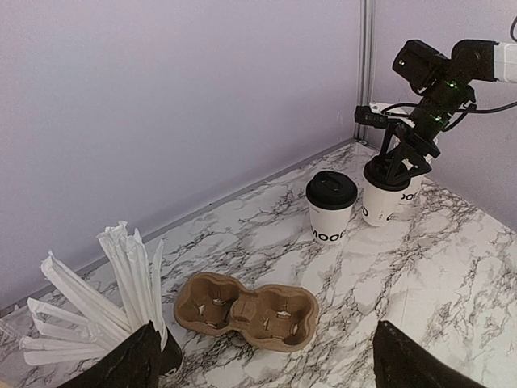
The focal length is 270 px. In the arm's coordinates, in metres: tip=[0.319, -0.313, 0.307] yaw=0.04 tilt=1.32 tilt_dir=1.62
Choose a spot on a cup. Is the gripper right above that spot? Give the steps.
Cup: at (331, 191)
Spot straight below the gripper: below the picture
Offset right in the picture ≈ 0.098 m
Offset up in the picture ≈ 0.309 m
Picture right, in the arm's axes = (cos(yaw), sin(yaw)) = (cos(0.04), sin(0.04)) = (0.999, 0.040)
Picture up, in the arm's axes = (-sin(yaw), cos(yaw)) = (-0.040, 0.999)
Move = offset right × picture right + offset up × picture up = 0.098 × (0.999, 0.040) + 0.309 × (-0.040, 0.999) = (0.086, 0.313) m
Target = tip + move = (0.319, -0.313) + (0.086, 0.313) = (0.405, 0.000) m
Distance to move = √(0.086² + 0.313²) = 0.325 m
Lined up (within 0.02 m)? 0.325 ≥ 0.02, so no
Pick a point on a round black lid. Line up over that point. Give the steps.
Round black lid: at (376, 170)
Spot straight below the gripper: below the picture
Offset right in the picture ≈ 0.188 m
Offset up in the picture ≈ 0.346 m
Picture right, in the arm's axes = (cos(yaw), sin(yaw)) = (cos(0.04), sin(0.04)) = (0.999, 0.040)
Picture up, in the arm's axes = (-sin(yaw), cos(yaw)) = (-0.040, 0.999)
Move = offset right × picture right + offset up × picture up = 0.188 × (0.999, 0.040) + 0.346 × (-0.040, 0.999) = (0.174, 0.353) m
Target = tip + move = (0.319, -0.313) + (0.174, 0.353) = (0.493, 0.040) m
Distance to move = √(0.174² + 0.353²) = 0.394 m
Lined up already (within 0.02 m)? 0.394 ≥ 0.02, so no
